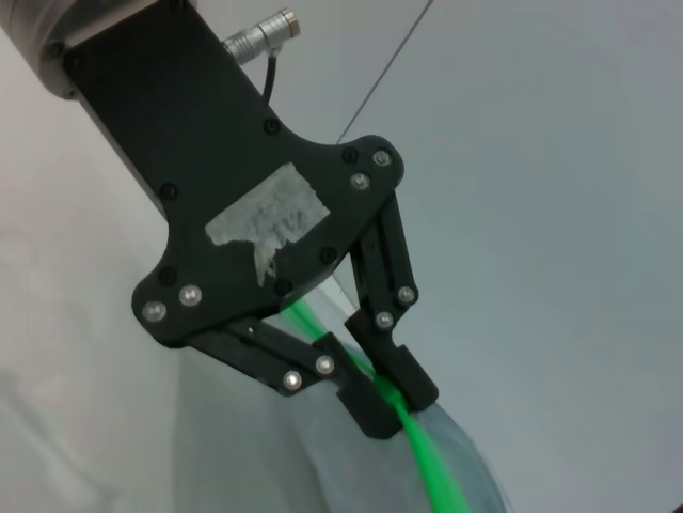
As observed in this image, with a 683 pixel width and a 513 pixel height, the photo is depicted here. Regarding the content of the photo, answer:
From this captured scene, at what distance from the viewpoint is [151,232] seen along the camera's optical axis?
1.555 feet

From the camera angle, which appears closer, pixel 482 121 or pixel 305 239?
pixel 305 239

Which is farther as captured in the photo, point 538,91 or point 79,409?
point 538,91

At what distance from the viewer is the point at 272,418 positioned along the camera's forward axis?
0.401 metres

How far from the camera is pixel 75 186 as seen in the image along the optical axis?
46.3 cm

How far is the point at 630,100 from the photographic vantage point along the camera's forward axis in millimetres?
444

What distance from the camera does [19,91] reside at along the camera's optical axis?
515 millimetres

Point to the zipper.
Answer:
(432, 465)

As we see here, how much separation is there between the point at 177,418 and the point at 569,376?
0.892ft

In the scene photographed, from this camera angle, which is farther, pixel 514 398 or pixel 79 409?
pixel 514 398

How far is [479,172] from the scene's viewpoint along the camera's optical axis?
517 millimetres

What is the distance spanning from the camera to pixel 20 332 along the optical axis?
0.342m

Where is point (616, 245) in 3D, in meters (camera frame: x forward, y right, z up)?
(0.446, 0.183, 0.009)

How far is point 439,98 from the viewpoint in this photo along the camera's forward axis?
0.548 meters

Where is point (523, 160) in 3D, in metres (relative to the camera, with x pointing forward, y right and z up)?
(0.494, 0.133, 0.074)

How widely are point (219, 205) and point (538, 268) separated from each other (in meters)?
0.370

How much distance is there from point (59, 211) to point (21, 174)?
38mm

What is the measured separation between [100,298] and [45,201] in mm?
88
